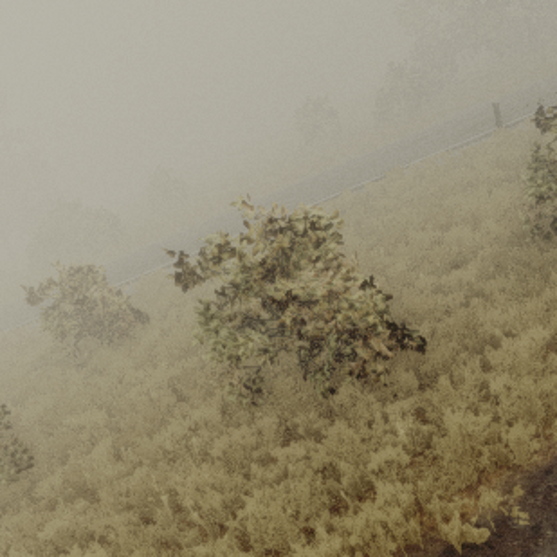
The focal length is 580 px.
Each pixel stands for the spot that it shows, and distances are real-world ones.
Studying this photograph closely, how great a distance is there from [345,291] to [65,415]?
20.4 feet

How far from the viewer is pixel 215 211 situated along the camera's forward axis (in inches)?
1267

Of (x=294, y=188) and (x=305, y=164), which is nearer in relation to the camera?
(x=294, y=188)

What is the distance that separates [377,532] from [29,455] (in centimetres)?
684

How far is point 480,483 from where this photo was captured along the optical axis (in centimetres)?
586

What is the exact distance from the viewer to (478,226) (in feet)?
41.0

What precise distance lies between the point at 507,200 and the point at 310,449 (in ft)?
26.0

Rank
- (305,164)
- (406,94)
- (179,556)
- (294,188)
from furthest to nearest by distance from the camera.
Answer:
(406,94) → (305,164) → (294,188) → (179,556)

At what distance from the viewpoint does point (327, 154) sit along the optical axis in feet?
109

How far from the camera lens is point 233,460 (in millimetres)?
7133

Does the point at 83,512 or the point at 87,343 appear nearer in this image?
the point at 83,512

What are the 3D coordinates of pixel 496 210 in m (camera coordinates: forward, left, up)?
(12.48, -4.22, 1.19)

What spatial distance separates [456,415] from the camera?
20.0 feet

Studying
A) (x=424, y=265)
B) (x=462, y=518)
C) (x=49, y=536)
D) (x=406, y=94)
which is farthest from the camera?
(x=406, y=94)

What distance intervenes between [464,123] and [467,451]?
21.7 metres

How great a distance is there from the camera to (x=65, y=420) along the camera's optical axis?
33.1ft

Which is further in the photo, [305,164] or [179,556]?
[305,164]

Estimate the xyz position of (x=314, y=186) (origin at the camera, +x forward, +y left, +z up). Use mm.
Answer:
(25145, -1310, 3501)

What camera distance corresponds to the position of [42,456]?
30.8 ft

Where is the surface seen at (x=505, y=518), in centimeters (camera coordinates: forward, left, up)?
(533, -211, -226)

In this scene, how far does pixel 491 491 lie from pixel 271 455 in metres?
2.55
